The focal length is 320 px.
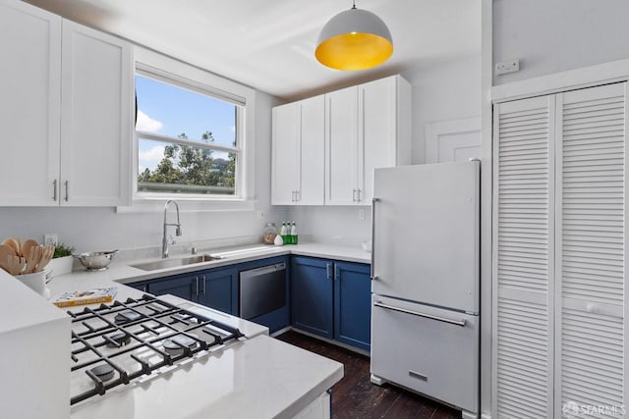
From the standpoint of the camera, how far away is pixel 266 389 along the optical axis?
751mm

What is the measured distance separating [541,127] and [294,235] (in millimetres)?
2504

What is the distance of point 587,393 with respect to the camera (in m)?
1.61

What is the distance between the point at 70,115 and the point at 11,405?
2012mm

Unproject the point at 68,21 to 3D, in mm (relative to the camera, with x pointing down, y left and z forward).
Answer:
(-1170, 1526, 1956)

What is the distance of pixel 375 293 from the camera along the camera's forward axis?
7.78 ft

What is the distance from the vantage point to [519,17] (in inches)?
71.4

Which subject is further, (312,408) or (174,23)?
(174,23)

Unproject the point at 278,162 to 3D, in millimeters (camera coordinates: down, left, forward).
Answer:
(-555, 422, 3713)

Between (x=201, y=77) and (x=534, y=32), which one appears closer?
(x=534, y=32)

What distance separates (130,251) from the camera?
103 inches

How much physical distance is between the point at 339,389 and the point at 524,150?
200 centimetres

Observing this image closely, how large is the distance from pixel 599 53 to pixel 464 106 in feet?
4.05

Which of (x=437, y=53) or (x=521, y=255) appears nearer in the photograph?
(x=521, y=255)

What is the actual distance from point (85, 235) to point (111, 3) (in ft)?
5.35

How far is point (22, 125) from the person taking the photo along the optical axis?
1.79m

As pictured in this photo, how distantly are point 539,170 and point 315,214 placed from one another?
2.38 meters

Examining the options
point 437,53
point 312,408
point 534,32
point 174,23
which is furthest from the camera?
point 437,53

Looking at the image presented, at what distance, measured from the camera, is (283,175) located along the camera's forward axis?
3666 mm

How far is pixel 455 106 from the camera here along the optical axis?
2.88 metres

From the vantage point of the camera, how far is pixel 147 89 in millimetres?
2758

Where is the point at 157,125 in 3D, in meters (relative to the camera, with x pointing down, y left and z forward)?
(-0.76, 1.41, 2.83)

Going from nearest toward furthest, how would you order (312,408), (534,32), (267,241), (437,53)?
(312,408), (534,32), (437,53), (267,241)
